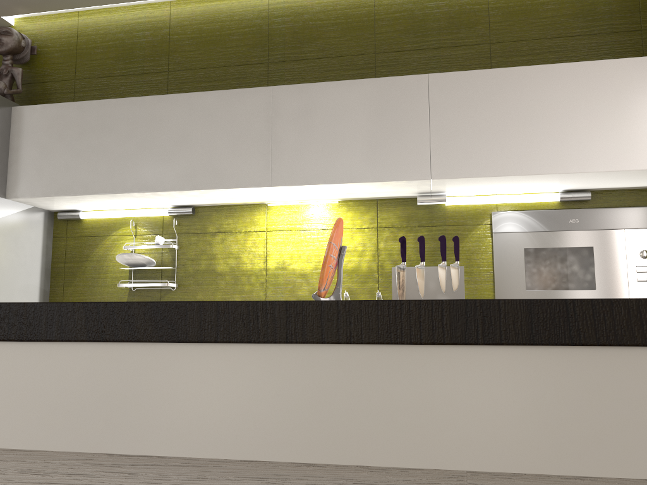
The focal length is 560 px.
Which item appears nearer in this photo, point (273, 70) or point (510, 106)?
point (510, 106)

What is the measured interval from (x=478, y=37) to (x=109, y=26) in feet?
6.12

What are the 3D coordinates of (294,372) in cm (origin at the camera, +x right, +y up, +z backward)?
(-4, -16, -69)

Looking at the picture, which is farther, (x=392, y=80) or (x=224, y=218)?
(x=224, y=218)

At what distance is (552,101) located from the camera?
83.7 inches

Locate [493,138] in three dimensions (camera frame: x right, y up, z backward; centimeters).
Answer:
(65, 40, -215)

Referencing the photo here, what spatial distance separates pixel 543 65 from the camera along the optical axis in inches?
84.6

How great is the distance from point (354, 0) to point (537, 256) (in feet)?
4.82

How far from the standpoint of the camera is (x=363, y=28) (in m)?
2.66

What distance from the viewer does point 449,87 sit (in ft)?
7.24

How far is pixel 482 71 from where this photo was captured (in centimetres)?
219

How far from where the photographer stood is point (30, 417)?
750mm

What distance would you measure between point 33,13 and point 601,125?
278 cm

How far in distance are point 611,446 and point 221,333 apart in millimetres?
469

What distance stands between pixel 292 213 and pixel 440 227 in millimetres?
681

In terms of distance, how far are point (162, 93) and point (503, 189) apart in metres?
1.71

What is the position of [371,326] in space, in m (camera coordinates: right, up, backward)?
(0.06, -0.10, -0.68)

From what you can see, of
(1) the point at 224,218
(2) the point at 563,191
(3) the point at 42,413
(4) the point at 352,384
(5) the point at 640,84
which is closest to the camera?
(4) the point at 352,384

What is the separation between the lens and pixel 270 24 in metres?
2.75

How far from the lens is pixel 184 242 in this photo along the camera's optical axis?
2693 mm

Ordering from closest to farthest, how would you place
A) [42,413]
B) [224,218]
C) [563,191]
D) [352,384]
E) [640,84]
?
[352,384], [42,413], [640,84], [563,191], [224,218]

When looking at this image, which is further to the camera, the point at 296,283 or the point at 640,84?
the point at 296,283

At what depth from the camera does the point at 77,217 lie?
2780mm
